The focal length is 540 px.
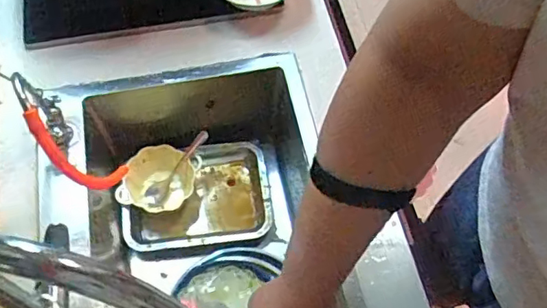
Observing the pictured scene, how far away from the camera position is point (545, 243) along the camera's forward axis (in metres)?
0.390

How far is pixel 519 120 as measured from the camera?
394mm

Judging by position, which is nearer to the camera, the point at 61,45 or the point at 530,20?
the point at 530,20

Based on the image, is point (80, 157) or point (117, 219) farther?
point (117, 219)

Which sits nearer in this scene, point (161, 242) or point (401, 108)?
point (401, 108)

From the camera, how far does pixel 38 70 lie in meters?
0.840

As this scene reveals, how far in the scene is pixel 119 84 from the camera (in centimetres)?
83.8

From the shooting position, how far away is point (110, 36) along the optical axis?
874 mm

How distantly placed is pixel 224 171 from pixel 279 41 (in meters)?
0.261

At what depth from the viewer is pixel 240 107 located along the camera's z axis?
0.945 metres

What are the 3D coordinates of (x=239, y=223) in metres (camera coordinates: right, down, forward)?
(-0.059, 0.121, 0.928)

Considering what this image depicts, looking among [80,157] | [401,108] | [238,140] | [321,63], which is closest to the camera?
[401,108]

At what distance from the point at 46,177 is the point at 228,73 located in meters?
0.318

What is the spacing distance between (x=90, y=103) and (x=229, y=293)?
1.209 feet

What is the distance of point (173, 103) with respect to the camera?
899 millimetres

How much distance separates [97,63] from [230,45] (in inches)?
8.53

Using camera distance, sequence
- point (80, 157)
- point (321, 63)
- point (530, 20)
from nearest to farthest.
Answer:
point (530, 20) → point (80, 157) → point (321, 63)

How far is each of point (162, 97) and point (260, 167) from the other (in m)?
0.230

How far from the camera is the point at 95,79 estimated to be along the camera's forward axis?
0.840 m

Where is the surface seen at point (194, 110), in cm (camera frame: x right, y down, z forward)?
(-13.7, -7.6, 92.5)

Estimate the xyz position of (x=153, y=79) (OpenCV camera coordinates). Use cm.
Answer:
(-18.8, -11.8, 84.0)

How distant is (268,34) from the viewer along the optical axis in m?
0.904

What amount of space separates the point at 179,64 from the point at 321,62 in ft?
0.750
